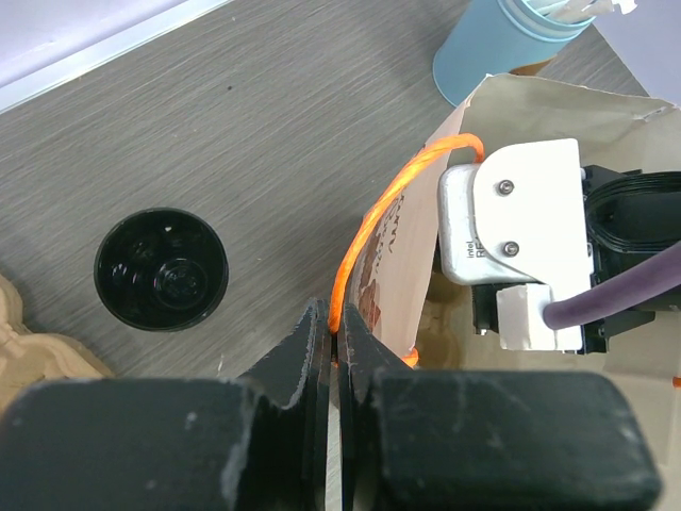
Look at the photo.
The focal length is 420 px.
Along the gripper's forward direction, how far do the fingertips have left to the light-blue cup @ (500,36) in inches? Round it.
Answer: For the fingertips to be even with the light-blue cup @ (500,36), the arm must advance 14 in.
Along the gripper's forward direction, how far do the fingertips have left to the black cup @ (162,270) in inches? Round it.
Answer: For the fingertips to be even with the black cup @ (162,270), the arm must advance 6 in.
Along the gripper's forward direction, how far do the fingertips have left to the paper bag @ (623,133) in inches? Round it.
Answer: For the fingertips to be even with the paper bag @ (623,133), the arm must advance 5 in.
How far left/right must the TCP travel to sit in line with the black cup @ (162,270) in inches? Round it.
Answer: Relative to the jaws, the side-to-side position of the black cup @ (162,270) is 6 in to the left.
How much lateral travel brings the tool tip in line with the paper bag @ (623,133) in inches? Round it.
Answer: In the left-right direction, the paper bag @ (623,133) is displaced from the claw by 7 in to the right.
Looking at the image, how far left or right of the fingertips is the light-blue cup @ (500,36) in inches? Round it.
Answer: To line the gripper up with the light-blue cup @ (500,36), it needs to move 6 in to the right.
